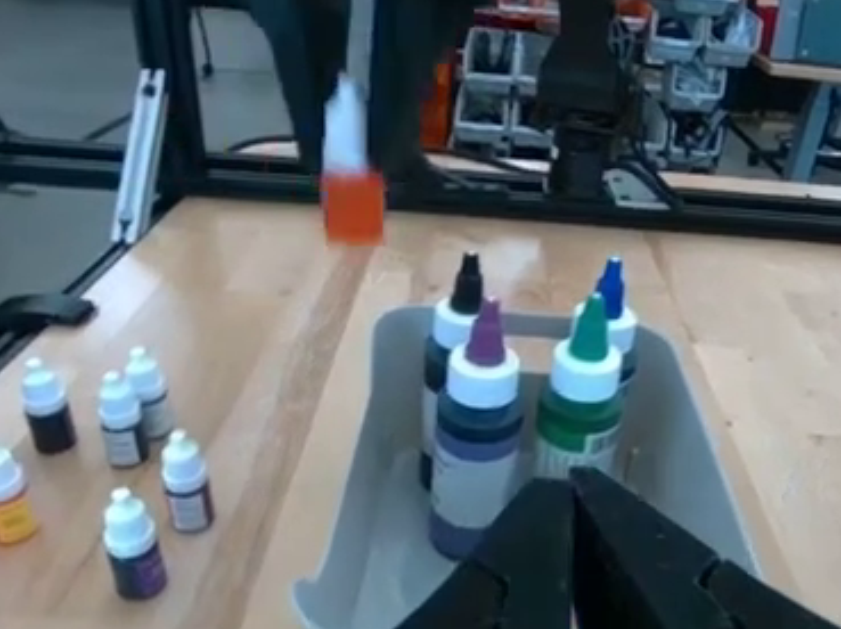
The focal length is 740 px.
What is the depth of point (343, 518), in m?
0.269
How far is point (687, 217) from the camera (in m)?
0.678
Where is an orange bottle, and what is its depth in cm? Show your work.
Location: (352, 192)
Opposite edges: (353, 80), (353, 242)
Size in pixels = 242 - 80 = 162 px
Actual size: about 4.7 cm
Distance from the camera = focal length * actual size / size in pixels = 740 * 4.7 / 162 = 21.5 cm
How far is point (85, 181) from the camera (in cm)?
66.7
